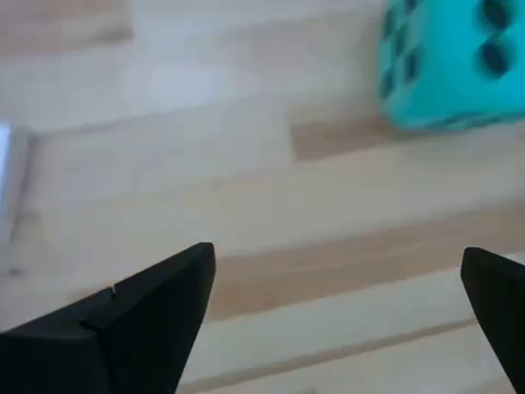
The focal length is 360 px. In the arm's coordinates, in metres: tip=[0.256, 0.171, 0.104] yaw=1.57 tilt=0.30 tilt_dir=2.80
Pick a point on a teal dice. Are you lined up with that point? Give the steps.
Teal dice: pixel (487, 60)
Where the gripper would land: (304, 213)
Error right in the picture ≈ 0.069 m
Error up in the picture ≈ 0.073 m
Picture right, in the arm's axes = (cos(yaw), sin(yaw)) = (cos(1.57), sin(1.57)) = (0.001, 1.000)
Picture up, in the arm's axes = (-sin(yaw), cos(yaw)) = (-1.000, 0.001)
Move = error right × picture right + error up × picture up = 0.069 × (0.001, 1.000) + 0.073 × (-1.000, 0.001) = (-0.073, 0.069) m
New position = tip + move = (0.256, 0.171) + (-0.073, 0.069) = (0.183, 0.240) m
Distance to move = √((-0.073)² + 0.069²) = 0.100 m
Lined up (within 0.02 m)? 0.100 ≥ 0.02, so no
